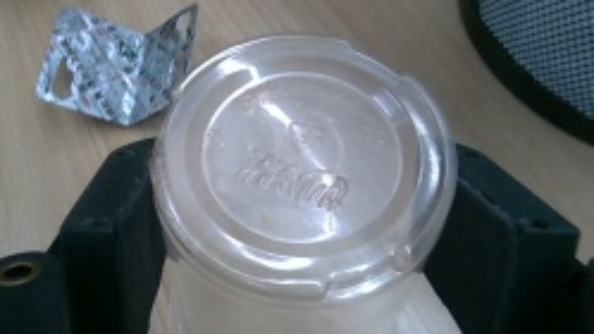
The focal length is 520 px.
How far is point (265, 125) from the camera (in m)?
0.09
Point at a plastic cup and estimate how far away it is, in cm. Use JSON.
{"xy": [304, 165], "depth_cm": 8.6}
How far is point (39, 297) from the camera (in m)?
0.06
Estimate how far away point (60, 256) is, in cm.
7.3
